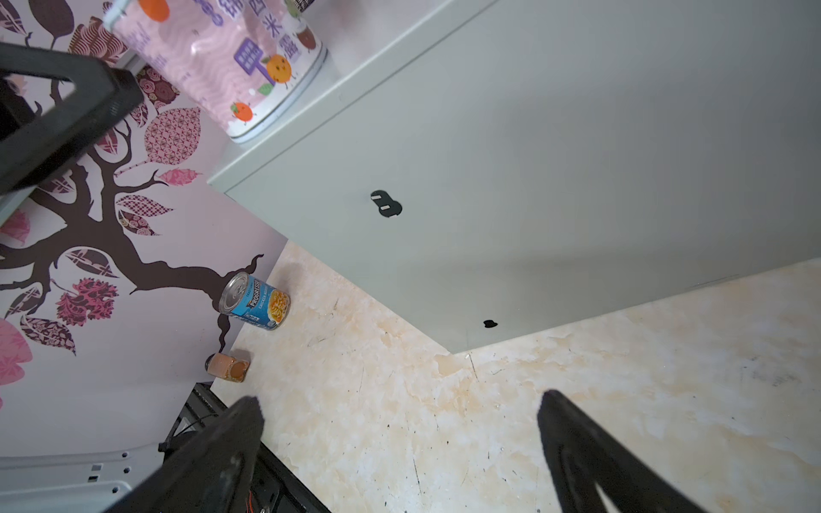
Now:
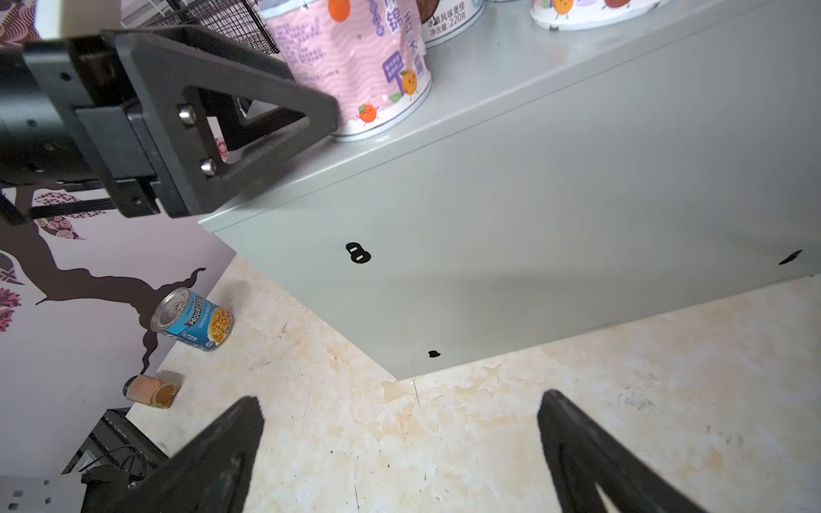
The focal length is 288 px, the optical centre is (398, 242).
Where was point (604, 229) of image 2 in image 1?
[726, 136]
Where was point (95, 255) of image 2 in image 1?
[170, 249]
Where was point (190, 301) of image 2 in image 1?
[249, 284]
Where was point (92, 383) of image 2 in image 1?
[181, 361]
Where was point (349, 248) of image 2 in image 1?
[374, 196]
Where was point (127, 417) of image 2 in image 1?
[211, 389]
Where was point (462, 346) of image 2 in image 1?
[522, 317]
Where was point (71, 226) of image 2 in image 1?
[147, 224]
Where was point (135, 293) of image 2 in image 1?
[206, 280]
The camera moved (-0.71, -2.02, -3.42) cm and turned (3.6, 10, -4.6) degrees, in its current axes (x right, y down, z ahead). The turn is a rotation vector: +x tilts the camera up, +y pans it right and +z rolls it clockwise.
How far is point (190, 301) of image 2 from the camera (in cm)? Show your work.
Same point in image 1: (249, 284)
Lens distortion: small
Without the rotation = (249, 284) rotated by (-3.6, -10, 4.6) degrees = (172, 293)
Parallax in x = 172 - 190 = -18 px
Pixels from centre = 172 - 398 = -226 px
Depth = (focal length × move right - pixels from centre × move ahead) / parallax = (288 × (-0.71) - (-226) × (-3.42)) / (-18) = (-204.48 - 772.92) / (-18) = -977.4 / (-18) = 54.3 cm
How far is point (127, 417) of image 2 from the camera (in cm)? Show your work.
Same point in image 1: (211, 389)
Lens distortion: small, but non-square pixels can throw off triangulation
Depth ≈ 58.4 cm
